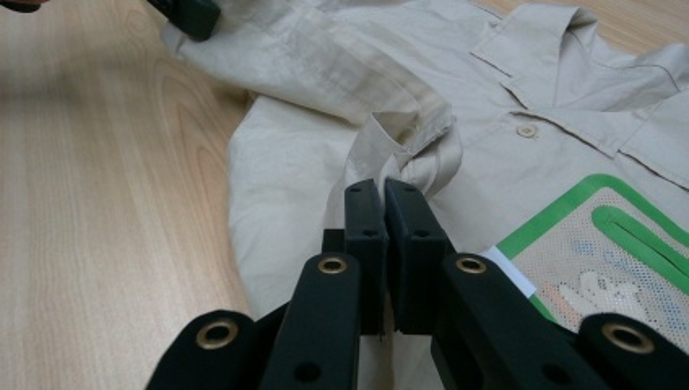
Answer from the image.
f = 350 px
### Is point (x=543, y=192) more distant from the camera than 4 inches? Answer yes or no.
yes

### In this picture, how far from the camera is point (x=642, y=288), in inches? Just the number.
6.5

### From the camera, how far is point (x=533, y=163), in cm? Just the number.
20.8

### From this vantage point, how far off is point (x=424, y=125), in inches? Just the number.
5.8

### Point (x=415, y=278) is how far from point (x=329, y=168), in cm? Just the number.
9.8

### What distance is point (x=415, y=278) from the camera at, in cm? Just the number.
7.7

